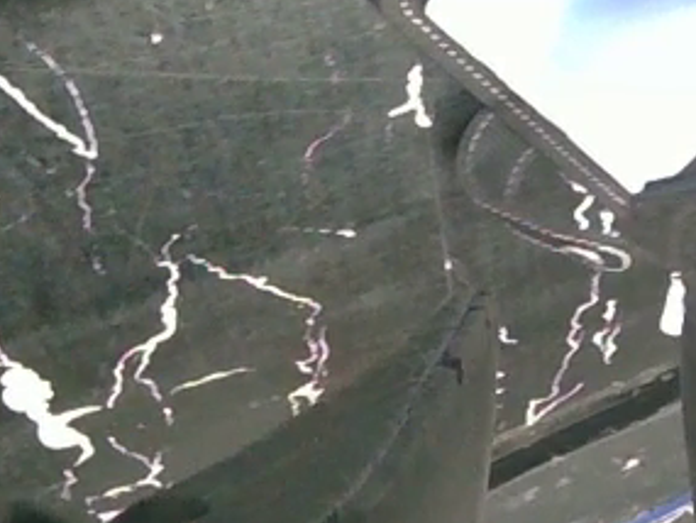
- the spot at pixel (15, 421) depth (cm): 24.8
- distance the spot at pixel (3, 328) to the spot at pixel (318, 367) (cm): 7.3
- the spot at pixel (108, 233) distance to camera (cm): 22.2
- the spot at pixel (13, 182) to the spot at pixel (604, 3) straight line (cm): 11.7
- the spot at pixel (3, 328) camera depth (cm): 23.0
